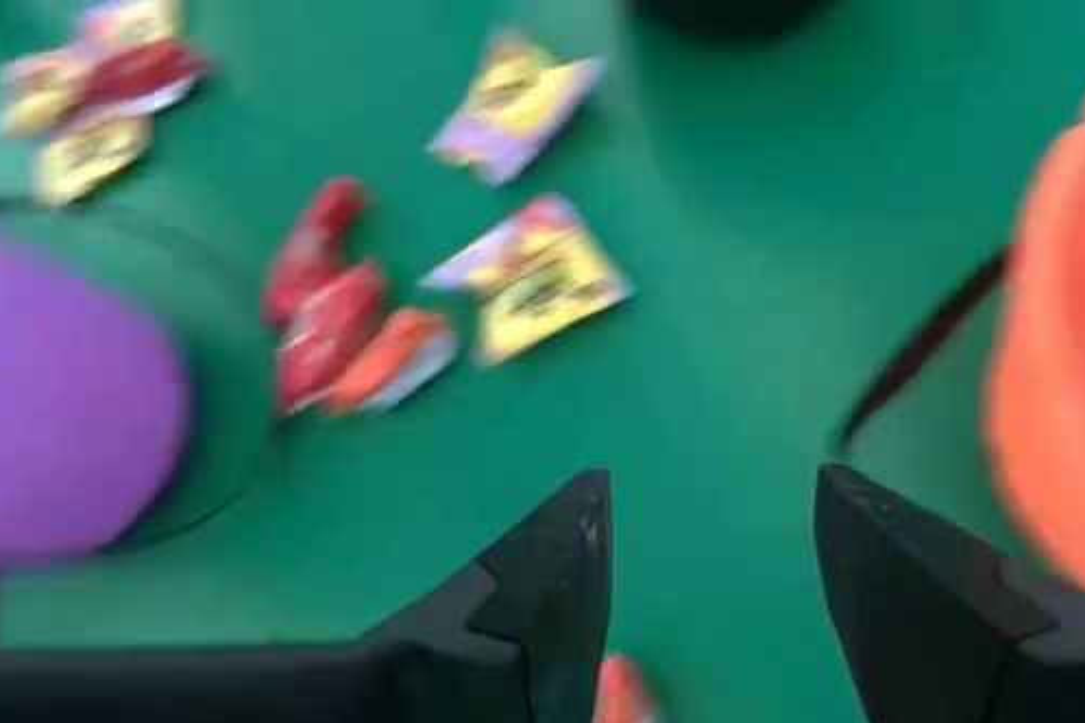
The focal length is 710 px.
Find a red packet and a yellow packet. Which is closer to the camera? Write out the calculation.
Red packet: pixel (330, 334), depth ≈ 35.5 cm
Yellow packet: pixel (103, 144), depth ≈ 45.8 cm
Compare the depths: 35.5 < 45.8
Closer to the camera: red packet
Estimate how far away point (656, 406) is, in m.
0.316
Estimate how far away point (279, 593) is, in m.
0.339
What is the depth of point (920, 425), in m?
0.283
